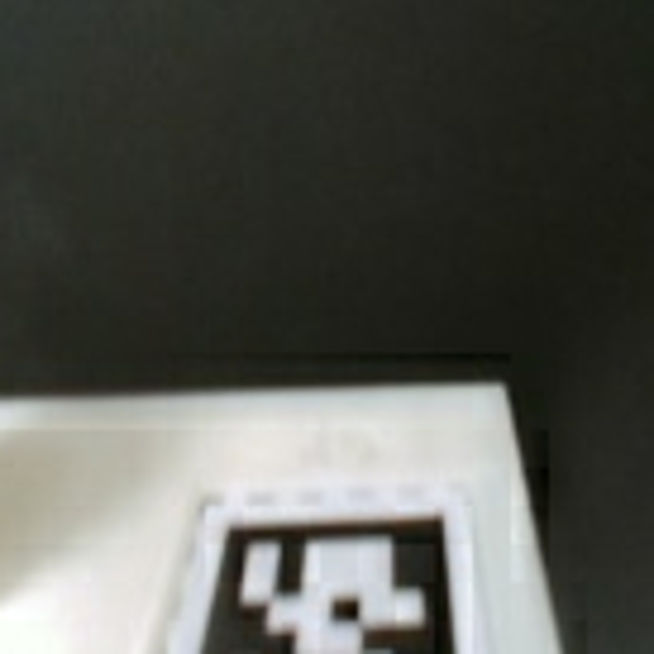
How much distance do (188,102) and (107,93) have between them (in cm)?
1.0

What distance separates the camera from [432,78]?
0.314 ft

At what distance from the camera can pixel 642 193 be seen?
94mm

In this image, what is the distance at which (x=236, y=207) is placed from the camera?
0.10 metres

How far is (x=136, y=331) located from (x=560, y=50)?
0.195ft

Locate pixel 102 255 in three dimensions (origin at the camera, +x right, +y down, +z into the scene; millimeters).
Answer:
(-29, -5, 103)

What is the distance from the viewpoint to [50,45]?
0.10 metres

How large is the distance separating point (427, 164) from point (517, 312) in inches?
0.65

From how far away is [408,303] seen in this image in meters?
0.10

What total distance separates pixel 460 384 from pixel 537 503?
0.01 meters

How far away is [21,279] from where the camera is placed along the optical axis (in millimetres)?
105

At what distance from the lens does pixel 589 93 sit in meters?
0.09

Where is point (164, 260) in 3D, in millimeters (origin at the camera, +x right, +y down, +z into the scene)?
(-21, -5, 102)

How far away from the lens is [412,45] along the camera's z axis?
95mm

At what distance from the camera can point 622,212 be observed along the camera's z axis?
0.311ft

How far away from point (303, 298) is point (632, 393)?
4.5 centimetres

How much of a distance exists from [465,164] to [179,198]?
37mm

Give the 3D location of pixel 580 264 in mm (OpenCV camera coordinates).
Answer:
(33, -5, 96)
